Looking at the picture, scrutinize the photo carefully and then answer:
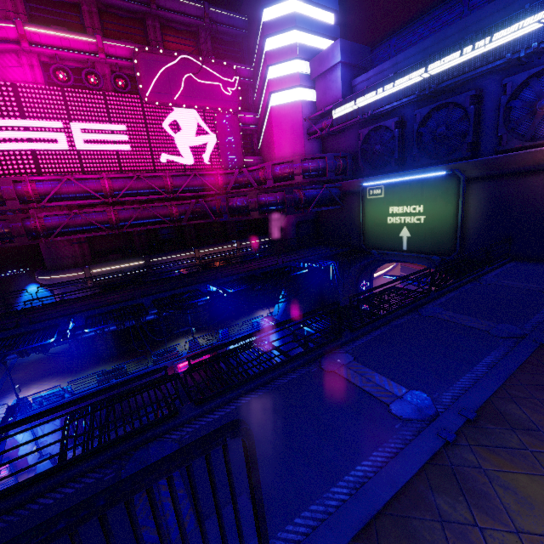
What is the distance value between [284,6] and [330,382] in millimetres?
35055

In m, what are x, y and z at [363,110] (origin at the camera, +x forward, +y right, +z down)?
(22.55, 7.57, -13.35)

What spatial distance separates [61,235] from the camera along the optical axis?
23.6 m

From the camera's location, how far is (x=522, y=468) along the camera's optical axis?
4301 millimetres

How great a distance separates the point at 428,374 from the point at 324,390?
8.86 feet

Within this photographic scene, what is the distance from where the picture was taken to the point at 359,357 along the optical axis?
26.0 feet

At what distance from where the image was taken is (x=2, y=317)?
15859 mm

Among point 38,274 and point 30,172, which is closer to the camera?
point 30,172

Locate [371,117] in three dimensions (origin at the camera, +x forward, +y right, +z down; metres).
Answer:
(23.48, 8.62, -13.32)

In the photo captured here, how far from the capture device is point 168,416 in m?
6.07

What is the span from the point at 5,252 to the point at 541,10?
162ft

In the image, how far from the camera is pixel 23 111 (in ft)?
66.7

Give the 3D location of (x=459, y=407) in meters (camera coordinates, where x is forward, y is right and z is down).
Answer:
(5.56, 3.83, 2.77)

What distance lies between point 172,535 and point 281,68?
34.9 m

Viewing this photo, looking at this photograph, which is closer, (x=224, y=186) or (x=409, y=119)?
(x=409, y=119)

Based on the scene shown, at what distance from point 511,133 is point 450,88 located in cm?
512

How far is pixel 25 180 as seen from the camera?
781 inches

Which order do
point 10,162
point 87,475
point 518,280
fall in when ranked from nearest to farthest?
1. point 87,475
2. point 518,280
3. point 10,162

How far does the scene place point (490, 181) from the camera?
52.4 ft

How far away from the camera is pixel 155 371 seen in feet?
18.9

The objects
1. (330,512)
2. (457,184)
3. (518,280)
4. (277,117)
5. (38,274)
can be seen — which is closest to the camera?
(330,512)

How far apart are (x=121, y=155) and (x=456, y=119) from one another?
1045 inches
